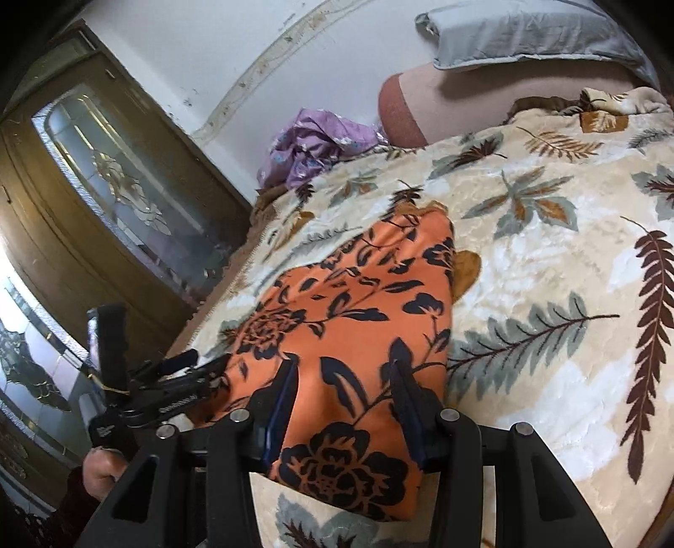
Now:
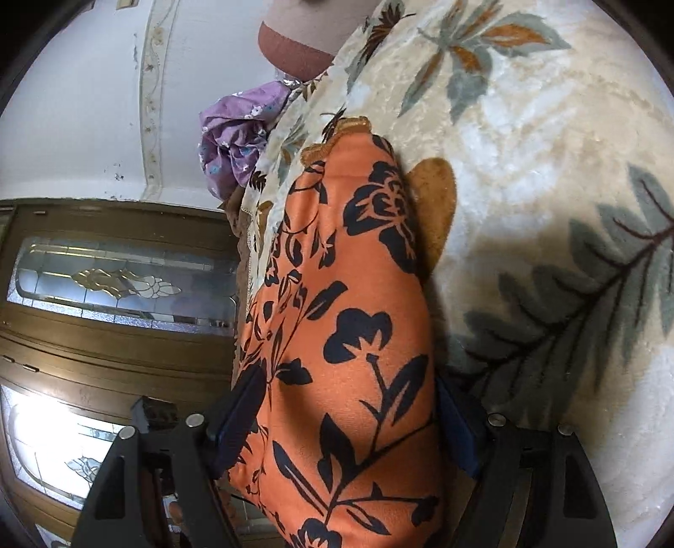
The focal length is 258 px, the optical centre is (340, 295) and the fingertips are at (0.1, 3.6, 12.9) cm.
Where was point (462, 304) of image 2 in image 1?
[465, 326]
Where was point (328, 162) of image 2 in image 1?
[422, 219]
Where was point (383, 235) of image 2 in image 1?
[446, 272]
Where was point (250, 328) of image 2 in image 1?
[274, 291]
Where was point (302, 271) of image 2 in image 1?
[363, 271]
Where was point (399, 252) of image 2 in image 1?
[449, 283]
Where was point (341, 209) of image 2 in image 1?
[422, 248]
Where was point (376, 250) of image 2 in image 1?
[442, 276]
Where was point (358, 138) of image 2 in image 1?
[443, 218]
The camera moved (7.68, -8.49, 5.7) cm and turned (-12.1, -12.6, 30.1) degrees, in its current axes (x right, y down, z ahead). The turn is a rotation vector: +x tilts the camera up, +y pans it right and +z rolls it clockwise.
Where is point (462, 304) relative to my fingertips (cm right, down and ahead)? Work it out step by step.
Match in image 1: (465, 326)
Lens distortion: small
With the camera's turn undone = (465, 326) rotated by (12.1, 12.6, -30.1) degrees = (530, 179)
Shift in y = 179 - 304 = -125 px
Pixels from centre = 179 - 295 = -116 px
Depth = (focal length × move down - pixels from centre × move ahead) / shift = (258 × (-8.49) - (-116) × 5.7) / (-125) = (-2190.42 - (-661.2)) / (-125) = -1529.22 / (-125) = 12.2 cm
Right of the camera ≈ 6.2 cm
Down from the camera ≈ 0.5 cm
Offset = (right, down, depth) - fingertips = (6.2, 0.5, 12.2) - (0.1, 3.6, 12.9) = (6.1, -3.1, -0.7) cm
Between the fingers? no
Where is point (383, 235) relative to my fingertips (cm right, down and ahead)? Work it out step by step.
Match in image 1: (446, 272)
Lens distortion: too large to triangulate
Estimated depth ≈ 11.4 cm
Right of the camera = (x - centre x) × depth / focal length = (383 - 340) × 11.4 / 258 = 1.9 cm
Down from the camera = (y - centre y) × depth / focal length = (235 - 295) × 11.4 / 258 = -2.7 cm
Offset = (right, down, depth) - fingertips = (1.9, -2.7, 11.4) - (0.1, 3.6, 12.9) = (1.8, -6.3, -1.5) cm
Between the fingers? no
